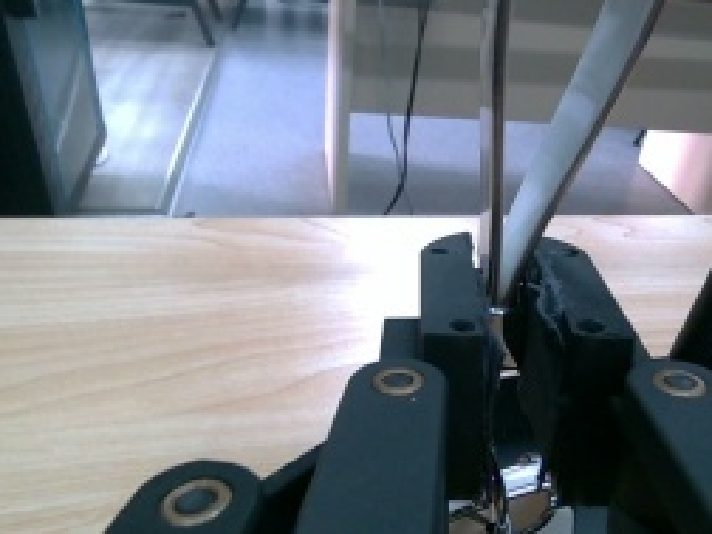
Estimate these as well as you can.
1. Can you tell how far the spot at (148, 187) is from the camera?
175.3 centimetres.
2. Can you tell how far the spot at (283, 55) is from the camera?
291.3 centimetres.
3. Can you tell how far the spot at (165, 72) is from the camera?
258.7 centimetres.
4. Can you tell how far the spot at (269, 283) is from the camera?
29.5 centimetres.
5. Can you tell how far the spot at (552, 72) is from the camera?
140.9 centimetres.
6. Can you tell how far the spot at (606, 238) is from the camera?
34.0 centimetres.
